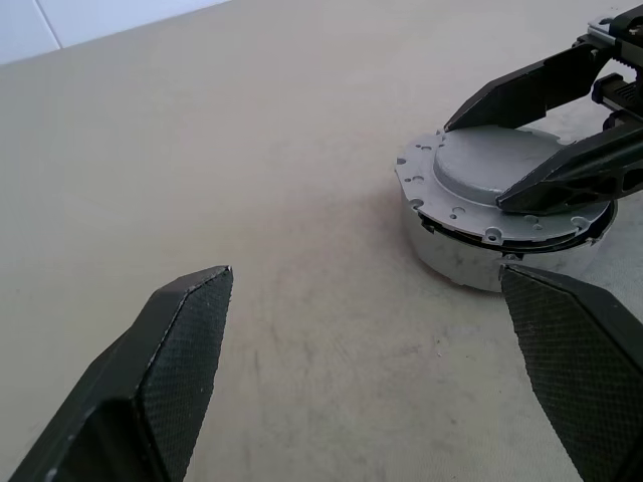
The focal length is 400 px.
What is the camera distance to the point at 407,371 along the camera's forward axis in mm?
162

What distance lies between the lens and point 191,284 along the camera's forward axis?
80 mm

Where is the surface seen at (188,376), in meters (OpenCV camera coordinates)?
(-0.024, 0.024, 0.072)

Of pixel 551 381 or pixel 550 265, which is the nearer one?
pixel 551 381

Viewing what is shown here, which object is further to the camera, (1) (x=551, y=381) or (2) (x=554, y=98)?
(2) (x=554, y=98)

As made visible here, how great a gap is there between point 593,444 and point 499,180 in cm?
12.6

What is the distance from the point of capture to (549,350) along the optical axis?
0.080 meters

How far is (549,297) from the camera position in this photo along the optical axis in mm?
80

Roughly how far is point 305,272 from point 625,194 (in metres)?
0.138

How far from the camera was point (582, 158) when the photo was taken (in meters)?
0.143

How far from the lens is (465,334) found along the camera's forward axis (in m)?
0.172

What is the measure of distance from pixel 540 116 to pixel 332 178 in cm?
11.9

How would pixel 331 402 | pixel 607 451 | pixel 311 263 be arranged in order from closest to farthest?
1. pixel 607 451
2. pixel 331 402
3. pixel 311 263

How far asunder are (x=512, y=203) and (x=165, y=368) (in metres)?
0.145

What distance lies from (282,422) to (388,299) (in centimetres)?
7.2

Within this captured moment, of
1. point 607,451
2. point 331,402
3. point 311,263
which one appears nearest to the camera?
point 607,451

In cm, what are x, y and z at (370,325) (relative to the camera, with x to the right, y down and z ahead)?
(2.2, 3.7, 17.9)

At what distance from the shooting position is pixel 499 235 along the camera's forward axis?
16.0cm

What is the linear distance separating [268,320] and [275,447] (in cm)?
5.6

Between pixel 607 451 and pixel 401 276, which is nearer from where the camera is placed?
pixel 607 451

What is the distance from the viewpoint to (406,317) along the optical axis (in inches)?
7.09

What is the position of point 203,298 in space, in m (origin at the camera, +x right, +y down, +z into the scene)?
(-0.024, 0.011, 0.081)

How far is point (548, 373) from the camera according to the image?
81mm
